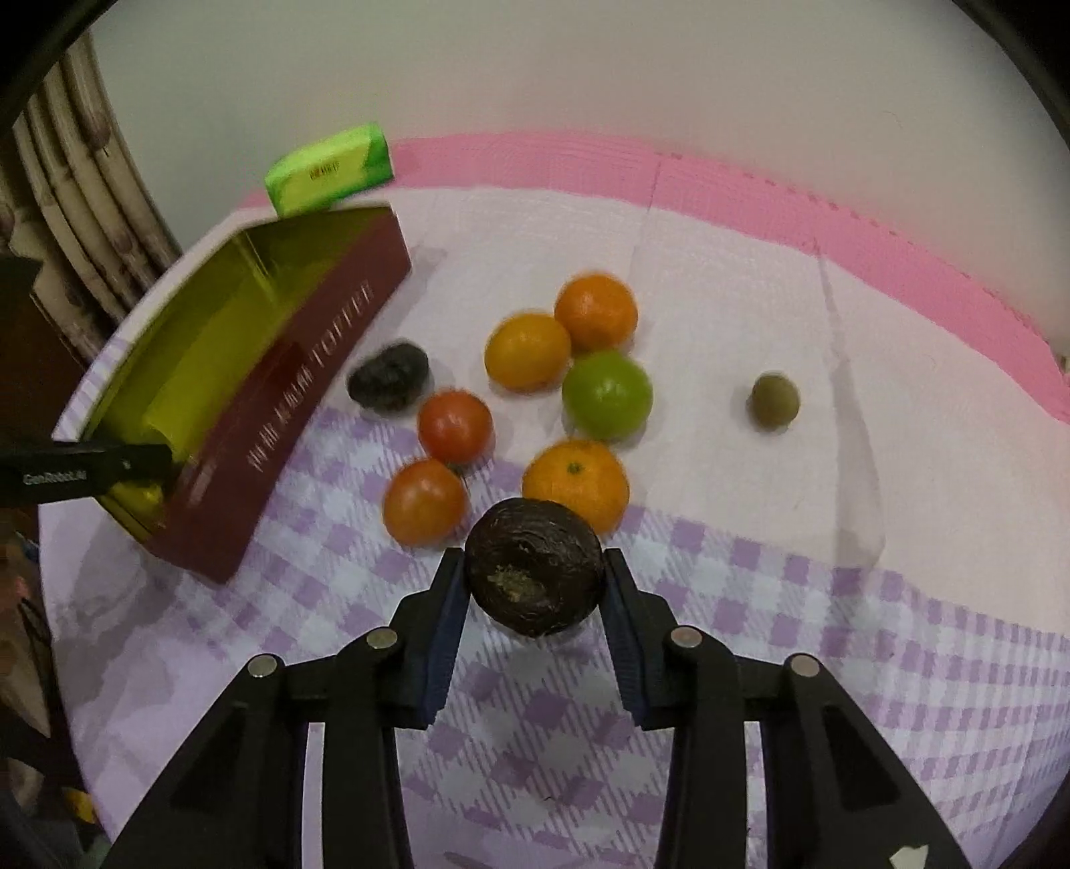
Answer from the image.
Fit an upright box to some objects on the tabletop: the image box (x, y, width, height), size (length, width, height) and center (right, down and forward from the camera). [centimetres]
- red tomato: [383, 459, 84, 87]; [3.0, 2.5, 2.7]; [-3.8, 2.9, 14.6] cm
- small olive green fruit: [748, 372, 52, 59]; [2.2, 1.9, 2.0]; [10.7, -1.4, 16.5] cm

